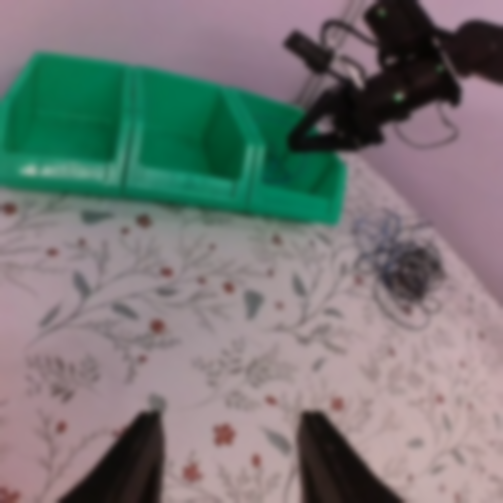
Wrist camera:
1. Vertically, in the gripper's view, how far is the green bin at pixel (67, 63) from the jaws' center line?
up 0.128 m
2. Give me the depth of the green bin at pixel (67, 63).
0.341 m
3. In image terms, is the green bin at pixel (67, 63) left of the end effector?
yes
